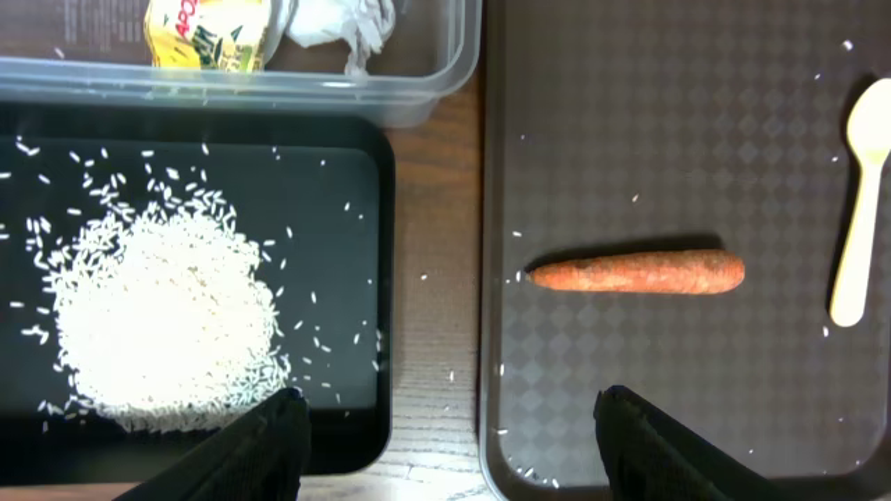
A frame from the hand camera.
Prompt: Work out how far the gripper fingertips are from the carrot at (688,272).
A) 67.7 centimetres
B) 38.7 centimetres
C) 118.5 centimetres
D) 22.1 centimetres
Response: D

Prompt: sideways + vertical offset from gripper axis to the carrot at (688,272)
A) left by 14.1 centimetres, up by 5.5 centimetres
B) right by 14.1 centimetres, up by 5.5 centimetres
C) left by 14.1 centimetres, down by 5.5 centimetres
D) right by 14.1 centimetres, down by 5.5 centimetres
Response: D

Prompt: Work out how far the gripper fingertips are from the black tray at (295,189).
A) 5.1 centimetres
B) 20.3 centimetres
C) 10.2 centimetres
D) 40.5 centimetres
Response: B

